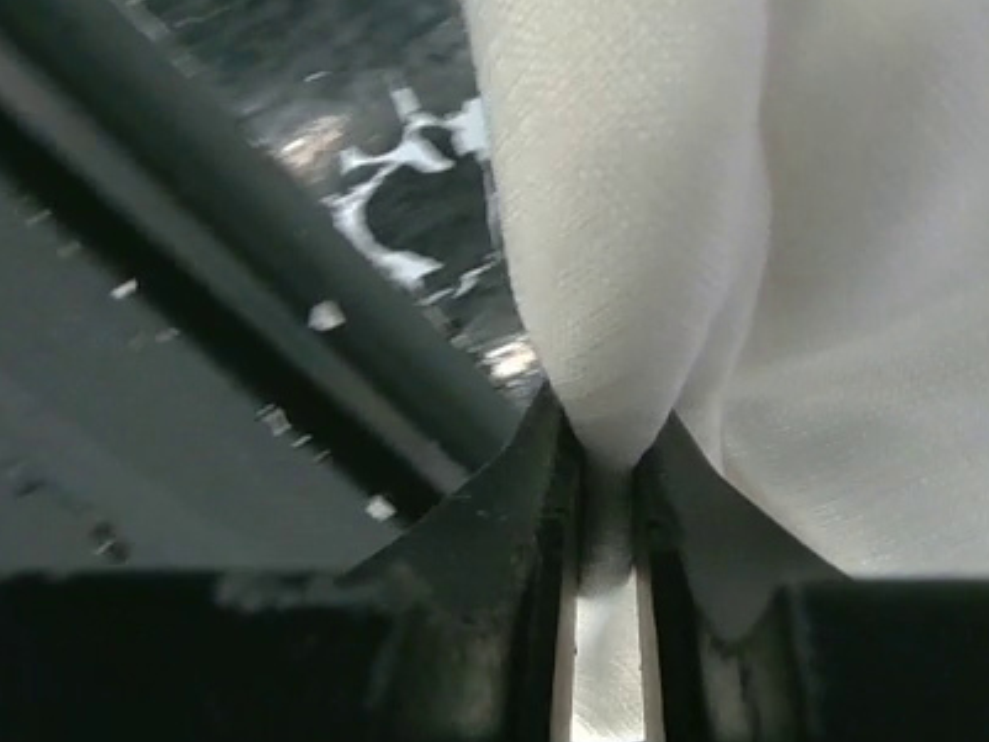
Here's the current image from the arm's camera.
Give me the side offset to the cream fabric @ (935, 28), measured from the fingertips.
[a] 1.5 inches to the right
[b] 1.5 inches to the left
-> [a]
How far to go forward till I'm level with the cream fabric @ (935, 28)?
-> 0.5 inches.
